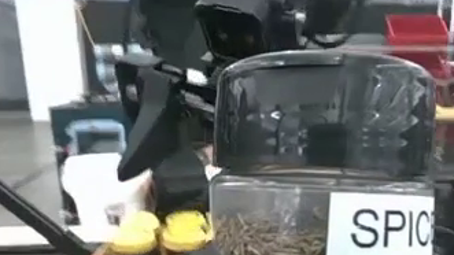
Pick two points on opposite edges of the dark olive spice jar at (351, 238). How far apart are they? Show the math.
Actual size ≈ 4.1 cm
Endpoints: (214, 237), (432, 239)
Apparent size = √((432 − 214)² + (239 − 237)²) = 218 px
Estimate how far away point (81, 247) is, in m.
0.656
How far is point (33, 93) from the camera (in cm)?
442.5
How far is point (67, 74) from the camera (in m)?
4.423
